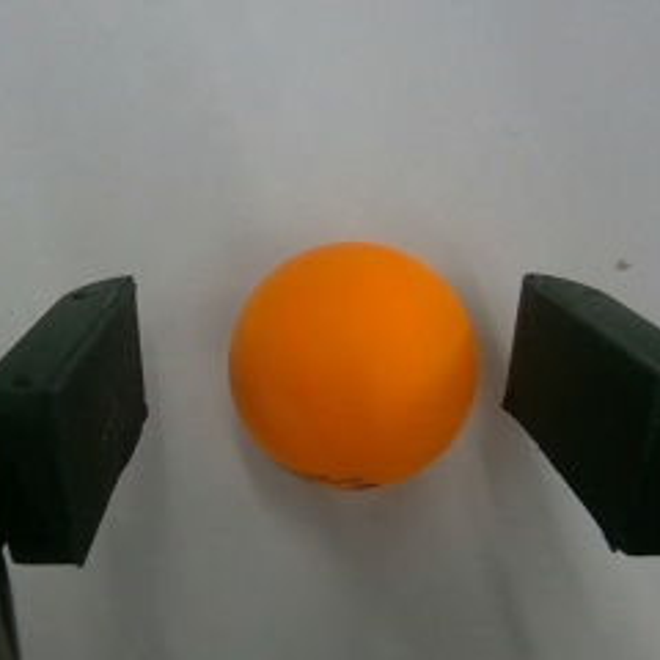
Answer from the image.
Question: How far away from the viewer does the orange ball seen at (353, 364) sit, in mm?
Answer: Approximately 85 mm

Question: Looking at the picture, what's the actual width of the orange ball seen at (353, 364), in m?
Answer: Approximately 0.038 m

